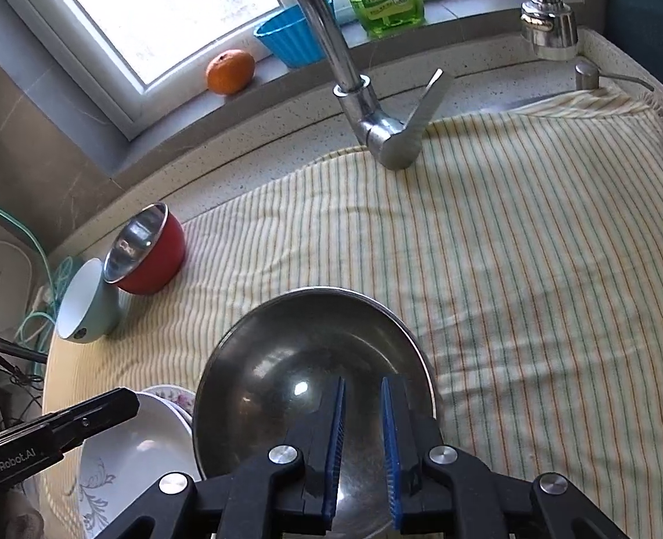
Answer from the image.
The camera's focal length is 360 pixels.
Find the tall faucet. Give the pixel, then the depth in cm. <389, 139>, 29.2 centimeters
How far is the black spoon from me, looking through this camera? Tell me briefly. I can't tell, because I don't see any black spoon.
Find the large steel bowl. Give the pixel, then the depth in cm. <291, 372>, 19.6 centimeters
